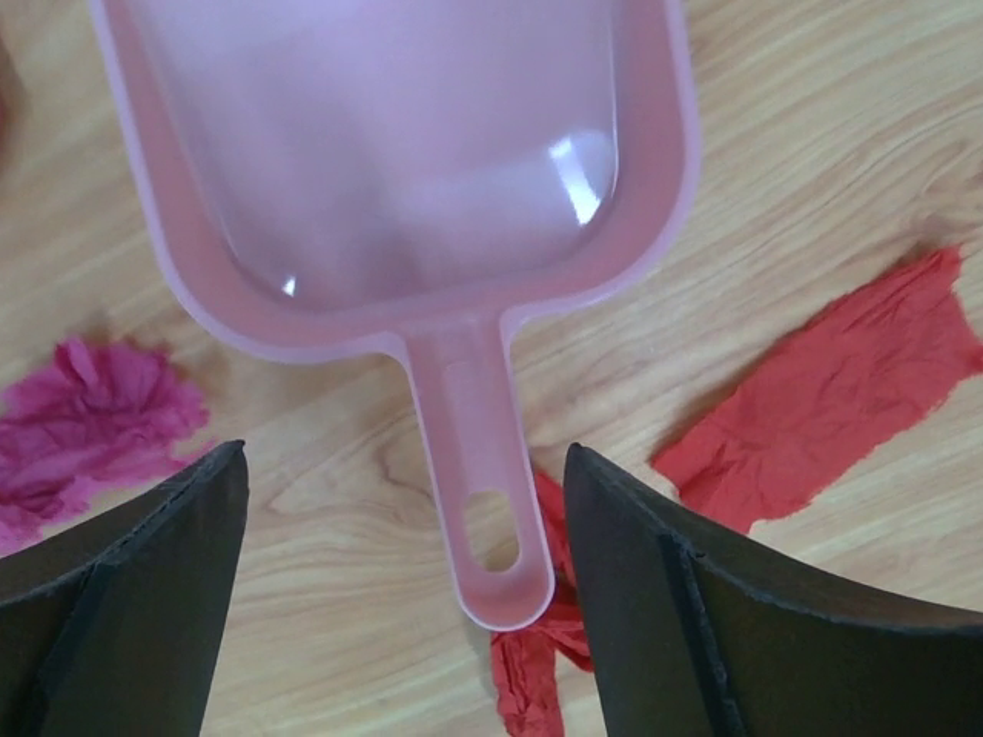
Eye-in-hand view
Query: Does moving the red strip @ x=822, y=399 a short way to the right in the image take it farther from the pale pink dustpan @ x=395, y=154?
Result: yes
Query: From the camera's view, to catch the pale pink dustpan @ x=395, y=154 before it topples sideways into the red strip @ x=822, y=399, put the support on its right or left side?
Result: right
